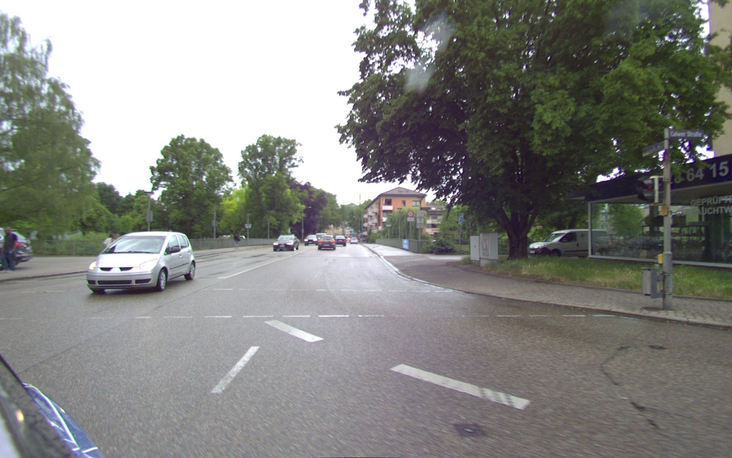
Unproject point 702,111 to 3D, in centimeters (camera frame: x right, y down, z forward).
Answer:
(1066, -351, 1187)

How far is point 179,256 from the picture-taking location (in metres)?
11.1

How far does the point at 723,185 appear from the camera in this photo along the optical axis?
1517cm

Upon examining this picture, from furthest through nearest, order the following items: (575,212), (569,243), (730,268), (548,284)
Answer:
1. (575,212)
2. (569,243)
3. (730,268)
4. (548,284)

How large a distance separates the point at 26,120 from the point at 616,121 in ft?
123

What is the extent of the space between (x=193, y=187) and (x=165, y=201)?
5861 mm

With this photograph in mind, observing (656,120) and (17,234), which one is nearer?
(656,120)

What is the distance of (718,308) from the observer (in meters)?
7.64

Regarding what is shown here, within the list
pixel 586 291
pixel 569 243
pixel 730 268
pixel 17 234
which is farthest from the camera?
pixel 569 243

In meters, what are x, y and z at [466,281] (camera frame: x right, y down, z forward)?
(3.34, 1.66, 12.00)

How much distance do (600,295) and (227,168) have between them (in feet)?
248

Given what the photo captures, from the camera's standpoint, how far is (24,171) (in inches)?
1300

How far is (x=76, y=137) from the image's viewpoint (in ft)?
111

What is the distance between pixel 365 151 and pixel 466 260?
6899 mm

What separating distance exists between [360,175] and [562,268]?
8677mm

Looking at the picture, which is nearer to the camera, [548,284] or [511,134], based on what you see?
[548,284]

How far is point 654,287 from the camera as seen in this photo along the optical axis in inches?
384

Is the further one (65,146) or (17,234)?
(65,146)

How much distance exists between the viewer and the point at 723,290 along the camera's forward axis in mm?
9178

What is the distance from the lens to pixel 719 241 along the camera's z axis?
17300 mm

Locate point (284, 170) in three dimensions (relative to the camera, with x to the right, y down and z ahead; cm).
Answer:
(-1520, -1104, 7590)

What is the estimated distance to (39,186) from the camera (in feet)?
103

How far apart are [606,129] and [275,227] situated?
72.7 meters
